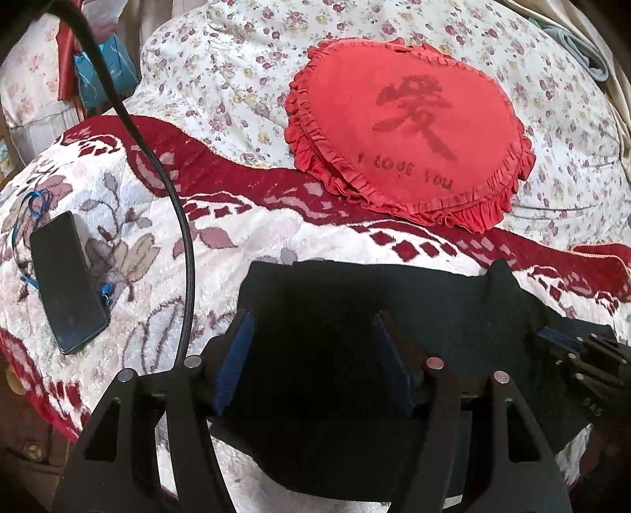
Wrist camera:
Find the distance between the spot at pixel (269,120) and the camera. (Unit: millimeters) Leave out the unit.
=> 399
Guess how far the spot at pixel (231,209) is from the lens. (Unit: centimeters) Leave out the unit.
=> 29.7
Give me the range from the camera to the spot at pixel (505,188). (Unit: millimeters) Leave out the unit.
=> 289
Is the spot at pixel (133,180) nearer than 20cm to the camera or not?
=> no
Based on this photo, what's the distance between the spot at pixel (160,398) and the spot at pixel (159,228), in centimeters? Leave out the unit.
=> 26.6
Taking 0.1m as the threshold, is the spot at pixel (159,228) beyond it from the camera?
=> yes
